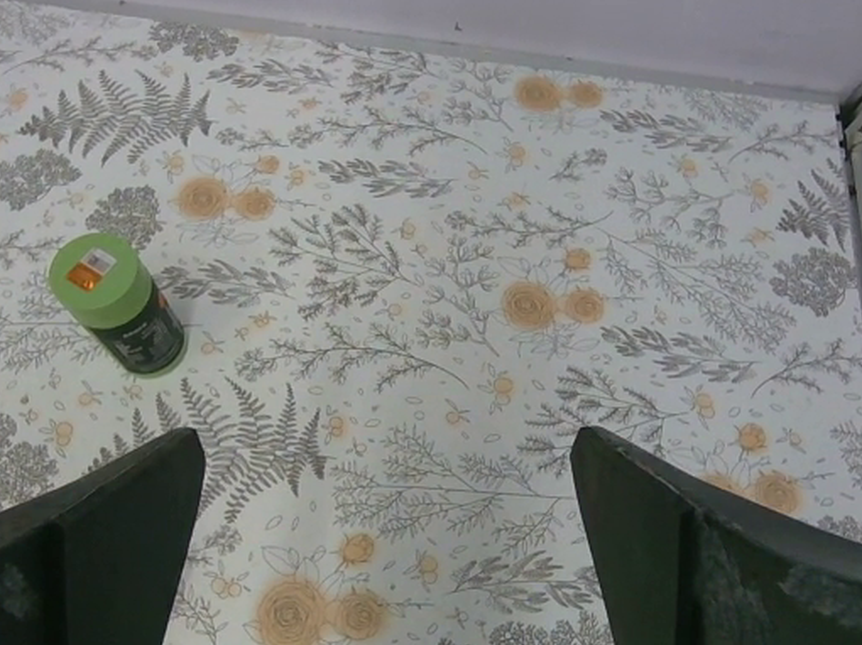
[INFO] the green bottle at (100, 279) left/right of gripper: Left.
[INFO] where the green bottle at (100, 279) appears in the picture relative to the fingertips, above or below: Above.
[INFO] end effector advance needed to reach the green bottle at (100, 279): 18.9 cm.
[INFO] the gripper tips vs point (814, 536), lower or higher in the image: Higher.
